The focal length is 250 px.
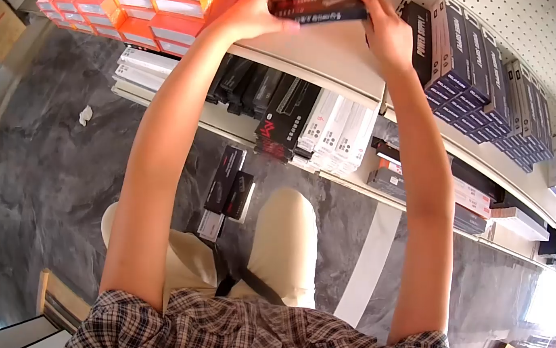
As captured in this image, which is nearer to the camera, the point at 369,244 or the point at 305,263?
the point at 305,263

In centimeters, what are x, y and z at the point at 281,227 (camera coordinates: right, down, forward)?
(0.9, 13.0, 59.9)

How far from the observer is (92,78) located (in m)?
0.973

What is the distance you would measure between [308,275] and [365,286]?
1.493 feet

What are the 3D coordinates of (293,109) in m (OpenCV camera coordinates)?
(0.043, -0.178, 0.674)

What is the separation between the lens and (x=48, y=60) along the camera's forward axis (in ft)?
3.215

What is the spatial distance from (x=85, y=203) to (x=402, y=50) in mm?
1214

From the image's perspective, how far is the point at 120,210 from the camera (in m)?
0.237

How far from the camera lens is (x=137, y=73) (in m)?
0.760

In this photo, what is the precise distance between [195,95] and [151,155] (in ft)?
0.320

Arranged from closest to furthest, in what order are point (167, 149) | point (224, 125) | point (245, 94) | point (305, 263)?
point (167, 149) < point (305, 263) < point (245, 94) < point (224, 125)

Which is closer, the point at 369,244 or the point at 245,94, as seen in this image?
the point at 245,94

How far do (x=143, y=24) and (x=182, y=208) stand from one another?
2.359 ft

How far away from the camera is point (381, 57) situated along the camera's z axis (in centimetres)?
29.8

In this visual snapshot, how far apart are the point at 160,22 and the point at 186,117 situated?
0.210 meters

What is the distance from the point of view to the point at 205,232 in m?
0.763

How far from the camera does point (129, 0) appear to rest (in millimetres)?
296

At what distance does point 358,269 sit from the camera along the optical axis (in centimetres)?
91.5

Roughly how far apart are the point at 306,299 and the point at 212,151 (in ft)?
2.081

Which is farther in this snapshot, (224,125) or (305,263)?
(224,125)

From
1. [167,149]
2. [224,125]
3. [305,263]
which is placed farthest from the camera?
[224,125]

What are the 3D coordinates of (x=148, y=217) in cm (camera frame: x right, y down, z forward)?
(-13.7, 4.9, 23.6)

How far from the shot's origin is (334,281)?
90.2 cm
